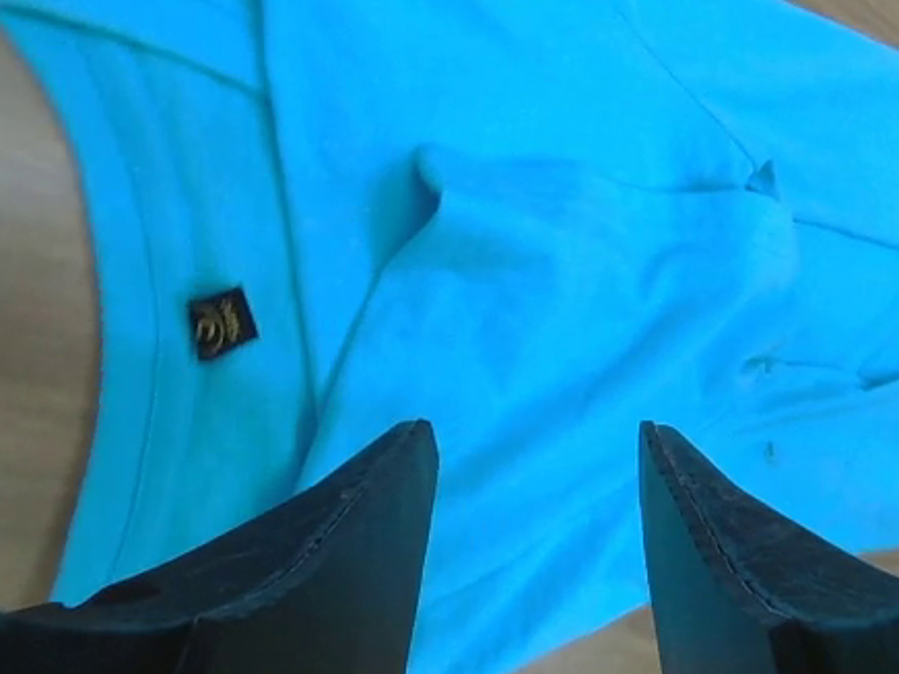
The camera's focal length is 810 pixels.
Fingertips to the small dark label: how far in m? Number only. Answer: 0.11
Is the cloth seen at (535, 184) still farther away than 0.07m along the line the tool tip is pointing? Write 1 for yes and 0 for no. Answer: 1
